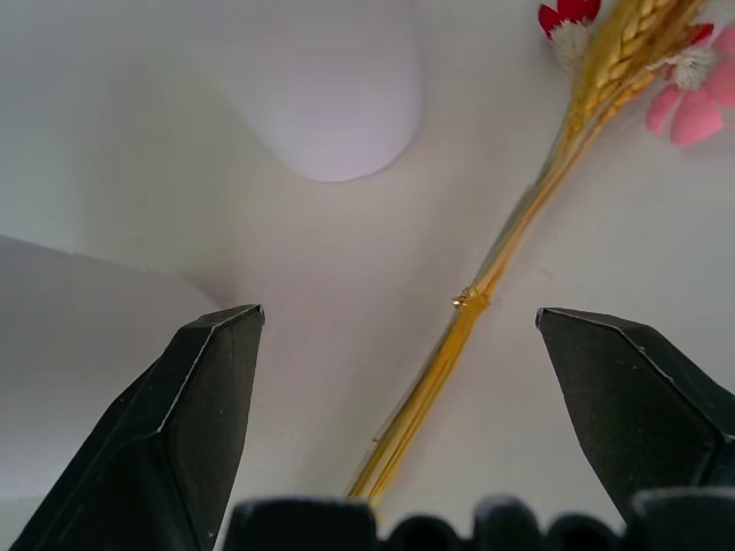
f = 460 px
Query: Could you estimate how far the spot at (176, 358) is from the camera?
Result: around 6.9 centimetres
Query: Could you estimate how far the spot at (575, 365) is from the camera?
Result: around 8.7 centimetres
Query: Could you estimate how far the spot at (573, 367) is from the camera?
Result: around 8.8 centimetres
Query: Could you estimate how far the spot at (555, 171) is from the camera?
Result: around 17.3 centimetres
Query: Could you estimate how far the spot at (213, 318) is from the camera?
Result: around 8.5 centimetres
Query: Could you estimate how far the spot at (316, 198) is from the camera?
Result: around 19.9 centimetres
